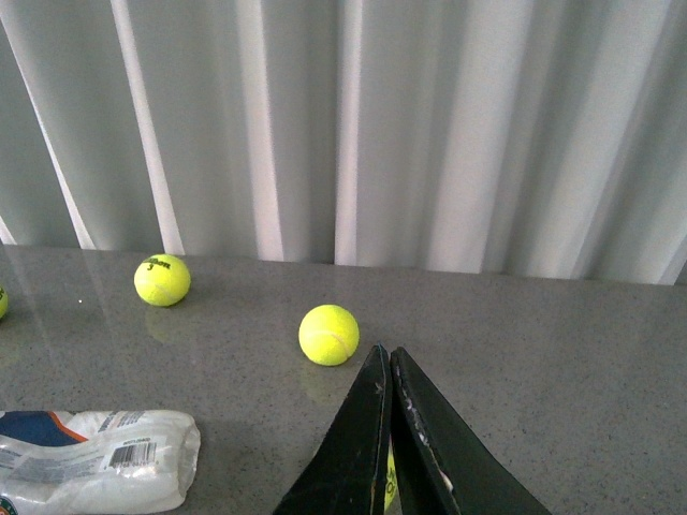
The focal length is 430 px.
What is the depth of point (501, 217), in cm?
66.3
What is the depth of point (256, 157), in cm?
60.7
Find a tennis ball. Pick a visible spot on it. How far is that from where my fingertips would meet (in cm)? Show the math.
Where the fingertips would meet: pixel (377, 358), depth: about 10.0 cm
Tennis ball: pixel (163, 278), depth: about 53.9 cm
Ahead = object depth - fingertip depth = 53.9 - 10.0 = 43.9 cm
Right of the fingertips: about -23.6 cm
Down from the fingertips: about -0.3 cm
Total distance = sqrt(ahead^2 + right^2 + down^2) = sqrt(43.9^2 + (-23.6)^2 + (-0.3)^2) = 49.8 cm
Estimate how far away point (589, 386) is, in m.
0.476
